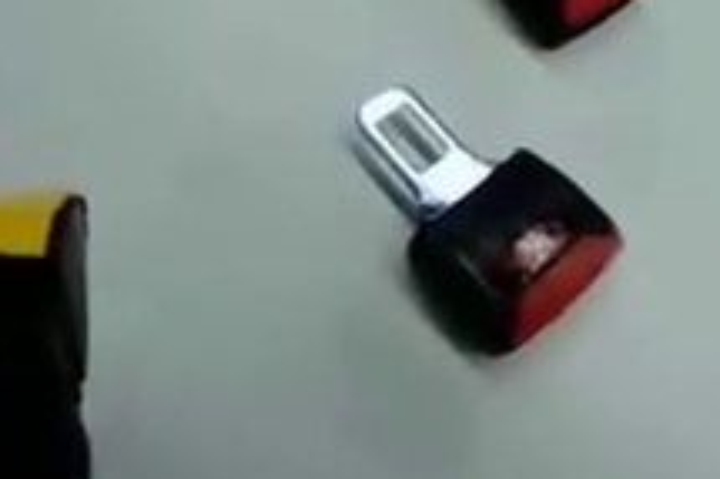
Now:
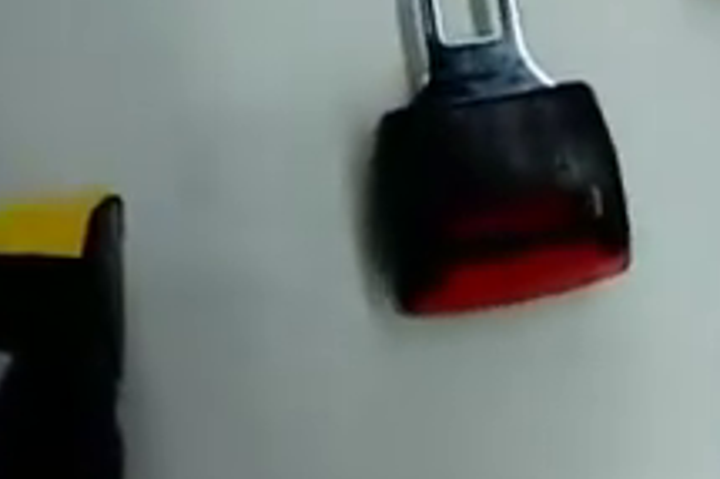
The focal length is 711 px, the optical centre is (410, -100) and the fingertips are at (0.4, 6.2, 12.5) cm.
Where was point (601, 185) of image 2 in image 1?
[576, 204]
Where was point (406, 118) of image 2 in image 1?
[423, 228]
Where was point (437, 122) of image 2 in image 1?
[444, 219]
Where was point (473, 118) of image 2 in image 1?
[466, 205]
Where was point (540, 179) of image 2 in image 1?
[537, 220]
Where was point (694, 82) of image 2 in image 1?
[589, 116]
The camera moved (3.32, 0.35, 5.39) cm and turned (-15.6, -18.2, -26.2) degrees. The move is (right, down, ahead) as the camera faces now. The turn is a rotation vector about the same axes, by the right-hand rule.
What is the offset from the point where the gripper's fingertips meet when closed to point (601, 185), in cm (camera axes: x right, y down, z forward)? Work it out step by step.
In image 1: (576, 204)
Lens distortion: too large to triangulate
Estimated depth ≈ 13.2 cm
Right of the camera ≈ 3.9 cm
Down from the camera ≈ 5.8 cm
From the fingertips = (right, down, depth) − fingertips = (3.9, 5.8, 13.2) − (0.4, 6.2, 12.5) = (3.5, -0.4, 0.7) cm
Between the fingers? maybe
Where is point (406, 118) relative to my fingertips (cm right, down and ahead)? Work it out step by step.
In image 1: (423, 228)
Lens distortion: too large to triangulate
Estimated depth ≈ 14.1 cm
Right of the camera ≈ -0.1 cm
Down from the camera ≈ 4.5 cm
From the fingertips = (right, down, depth) − fingertips = (-0.1, 4.5, 14.1) − (0.4, 6.2, 12.5) = (-0.5, -1.7, 1.6) cm
Between the fingers? no
